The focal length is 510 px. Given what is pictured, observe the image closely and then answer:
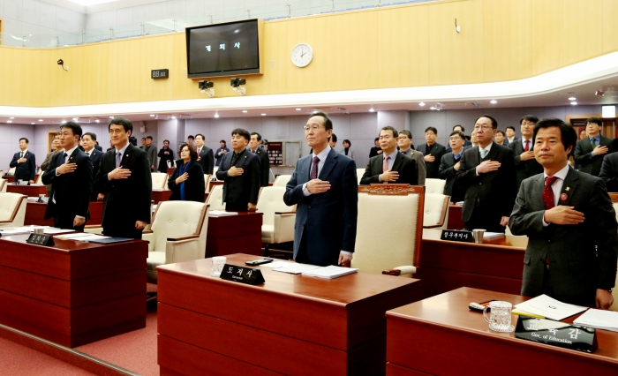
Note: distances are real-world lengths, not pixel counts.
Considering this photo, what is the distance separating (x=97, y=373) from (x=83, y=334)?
453 mm

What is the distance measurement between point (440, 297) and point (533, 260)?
0.52 meters

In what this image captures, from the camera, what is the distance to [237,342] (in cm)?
238

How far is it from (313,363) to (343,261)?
978 millimetres

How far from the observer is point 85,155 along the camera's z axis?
15.2ft

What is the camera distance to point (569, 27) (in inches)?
315

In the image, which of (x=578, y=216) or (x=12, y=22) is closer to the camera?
(x=578, y=216)

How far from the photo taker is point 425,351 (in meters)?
1.79

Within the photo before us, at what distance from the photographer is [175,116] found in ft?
45.9

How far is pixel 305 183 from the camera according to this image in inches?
122

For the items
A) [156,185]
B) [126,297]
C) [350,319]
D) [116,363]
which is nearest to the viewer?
[350,319]

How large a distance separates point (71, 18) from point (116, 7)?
69.5 inches

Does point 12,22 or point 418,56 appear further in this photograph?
point 12,22

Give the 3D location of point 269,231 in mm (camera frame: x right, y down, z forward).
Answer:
(-443, 493, 5738)

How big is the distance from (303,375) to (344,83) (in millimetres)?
9315

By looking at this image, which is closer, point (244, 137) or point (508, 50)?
point (244, 137)

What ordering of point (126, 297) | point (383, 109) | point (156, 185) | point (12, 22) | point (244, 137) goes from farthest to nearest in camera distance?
point (12, 22), point (383, 109), point (156, 185), point (244, 137), point (126, 297)

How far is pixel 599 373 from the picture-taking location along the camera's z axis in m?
1.45

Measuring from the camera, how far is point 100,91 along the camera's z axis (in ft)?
45.1

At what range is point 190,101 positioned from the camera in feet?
41.3

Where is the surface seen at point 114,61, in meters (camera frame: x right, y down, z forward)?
(-5.16, -3.36, 13.49)

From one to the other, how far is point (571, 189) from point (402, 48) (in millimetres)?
8588

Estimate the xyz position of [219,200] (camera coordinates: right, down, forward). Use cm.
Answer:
(-115, 16, 652)
